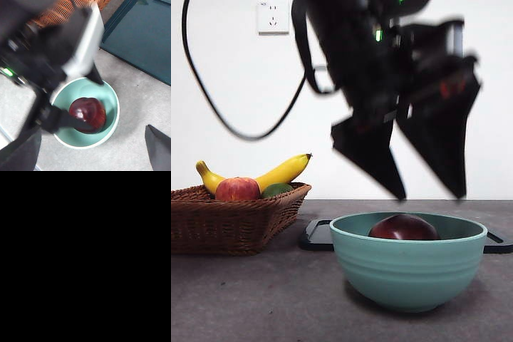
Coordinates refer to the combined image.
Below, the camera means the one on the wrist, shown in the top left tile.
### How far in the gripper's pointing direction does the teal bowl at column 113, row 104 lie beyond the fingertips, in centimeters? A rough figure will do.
21 cm

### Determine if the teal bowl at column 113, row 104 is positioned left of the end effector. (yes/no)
No

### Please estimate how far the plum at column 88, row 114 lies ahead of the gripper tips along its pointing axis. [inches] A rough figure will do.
7 in

